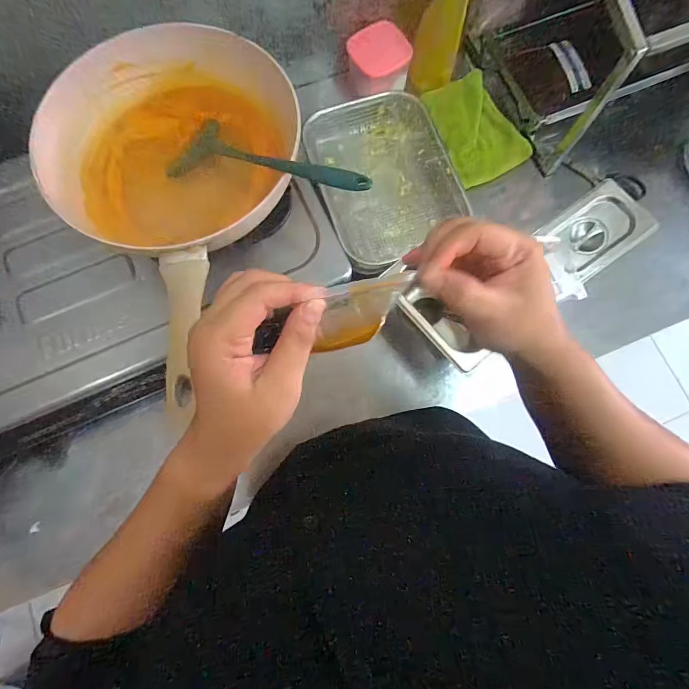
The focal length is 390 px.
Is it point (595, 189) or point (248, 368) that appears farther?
point (595, 189)

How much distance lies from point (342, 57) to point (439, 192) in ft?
0.989

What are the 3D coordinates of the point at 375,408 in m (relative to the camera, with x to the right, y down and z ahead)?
(0.046, 0.096, 0.577)

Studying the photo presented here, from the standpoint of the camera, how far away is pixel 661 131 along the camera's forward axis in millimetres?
664

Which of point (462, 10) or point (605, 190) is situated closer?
point (462, 10)

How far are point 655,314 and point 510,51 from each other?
0.534 metres

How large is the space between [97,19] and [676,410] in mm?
1981

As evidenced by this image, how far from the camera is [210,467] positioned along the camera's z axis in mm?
247

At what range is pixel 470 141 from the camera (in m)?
0.653

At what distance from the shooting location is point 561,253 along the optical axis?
2.033 feet

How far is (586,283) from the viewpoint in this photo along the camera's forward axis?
60.4 cm

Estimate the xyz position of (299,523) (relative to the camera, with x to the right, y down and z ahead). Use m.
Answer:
(-0.045, 0.180, 0.387)

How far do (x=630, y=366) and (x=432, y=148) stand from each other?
1503 mm

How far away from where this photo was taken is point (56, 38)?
515mm

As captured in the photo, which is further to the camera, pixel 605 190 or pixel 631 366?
pixel 631 366

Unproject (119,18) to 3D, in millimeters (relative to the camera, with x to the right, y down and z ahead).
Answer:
(-307, -444, 525)

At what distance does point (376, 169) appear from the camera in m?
0.672

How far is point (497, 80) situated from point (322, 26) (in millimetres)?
336

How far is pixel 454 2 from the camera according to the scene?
1.832ft

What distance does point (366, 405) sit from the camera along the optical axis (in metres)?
0.573

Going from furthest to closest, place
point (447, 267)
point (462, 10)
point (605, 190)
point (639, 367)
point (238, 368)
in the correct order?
point (639, 367) > point (605, 190) > point (462, 10) > point (447, 267) > point (238, 368)

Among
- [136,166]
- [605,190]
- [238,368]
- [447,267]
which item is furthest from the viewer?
[605,190]

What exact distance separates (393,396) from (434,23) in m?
0.571
